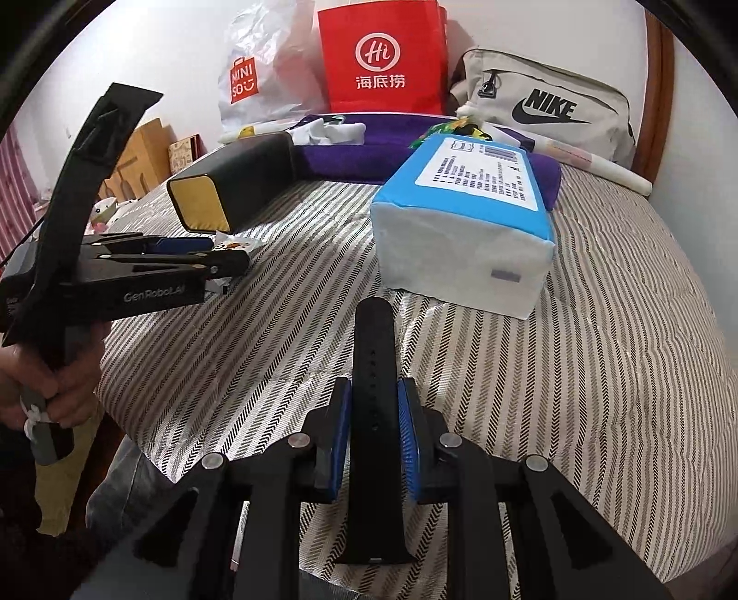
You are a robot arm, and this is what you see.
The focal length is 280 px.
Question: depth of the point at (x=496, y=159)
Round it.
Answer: 16 centimetres

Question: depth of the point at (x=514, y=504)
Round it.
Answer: 6 centimetres

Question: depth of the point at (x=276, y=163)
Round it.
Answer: 25 centimetres

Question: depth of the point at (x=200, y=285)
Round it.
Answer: 12 centimetres

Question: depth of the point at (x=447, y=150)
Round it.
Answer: 17 centimetres

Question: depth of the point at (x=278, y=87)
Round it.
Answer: 40 centimetres

